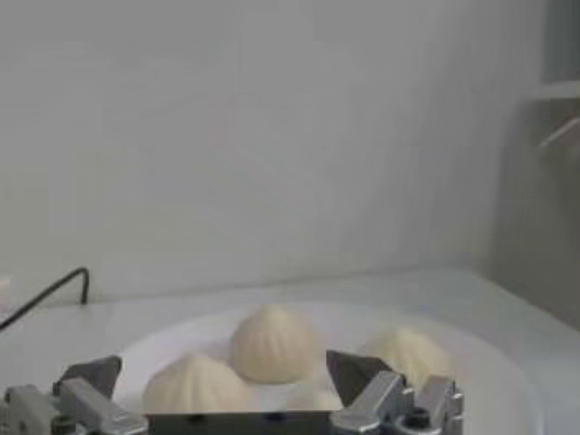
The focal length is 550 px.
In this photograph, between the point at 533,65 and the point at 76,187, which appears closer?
the point at 76,187

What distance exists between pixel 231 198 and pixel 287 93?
5.74 inches

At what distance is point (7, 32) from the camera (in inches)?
23.43

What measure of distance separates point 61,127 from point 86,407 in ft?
1.796

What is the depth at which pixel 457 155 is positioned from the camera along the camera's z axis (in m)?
0.743

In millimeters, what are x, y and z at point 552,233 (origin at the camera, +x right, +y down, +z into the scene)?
(349, 22, 788)

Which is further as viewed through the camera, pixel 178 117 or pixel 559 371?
pixel 178 117

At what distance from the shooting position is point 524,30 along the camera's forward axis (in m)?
0.731

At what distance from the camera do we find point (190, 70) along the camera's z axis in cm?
65.1

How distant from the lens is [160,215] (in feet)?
2.209

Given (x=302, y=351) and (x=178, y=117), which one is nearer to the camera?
(x=302, y=351)

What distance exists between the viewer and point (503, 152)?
2.474 feet

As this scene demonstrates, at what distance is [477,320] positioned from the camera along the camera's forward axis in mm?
591

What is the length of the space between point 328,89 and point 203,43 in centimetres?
16.2

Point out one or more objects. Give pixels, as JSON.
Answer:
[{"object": "black power cord", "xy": [23, 312]}]

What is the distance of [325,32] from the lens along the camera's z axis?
679 millimetres

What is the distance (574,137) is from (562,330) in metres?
0.311

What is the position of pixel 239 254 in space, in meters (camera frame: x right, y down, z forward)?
(-0.067, 0.048, 0.704)
